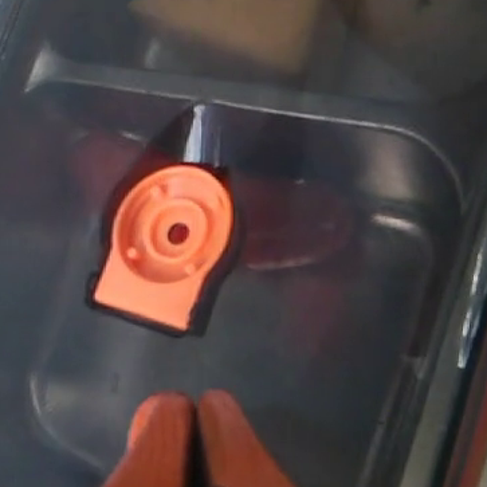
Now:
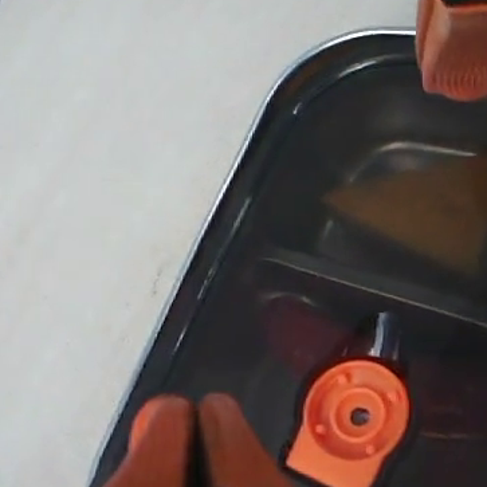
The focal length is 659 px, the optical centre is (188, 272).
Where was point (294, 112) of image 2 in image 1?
out of view
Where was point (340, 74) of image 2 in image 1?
out of view
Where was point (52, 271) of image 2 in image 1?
out of view
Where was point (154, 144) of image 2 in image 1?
out of view
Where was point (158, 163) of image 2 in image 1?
out of view
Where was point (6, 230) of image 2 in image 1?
out of view
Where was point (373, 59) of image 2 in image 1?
out of view
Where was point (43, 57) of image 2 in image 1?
out of view
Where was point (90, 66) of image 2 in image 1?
out of view
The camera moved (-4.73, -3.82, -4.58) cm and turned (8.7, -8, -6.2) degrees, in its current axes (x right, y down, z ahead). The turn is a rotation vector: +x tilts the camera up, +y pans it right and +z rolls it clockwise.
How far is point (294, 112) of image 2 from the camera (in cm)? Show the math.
Match in image 1: out of view, so can't triangulate
Depth ~ 26.1 cm
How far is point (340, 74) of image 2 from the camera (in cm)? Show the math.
Match in image 1: out of view, so can't triangulate
Depth ~ 25.7 cm
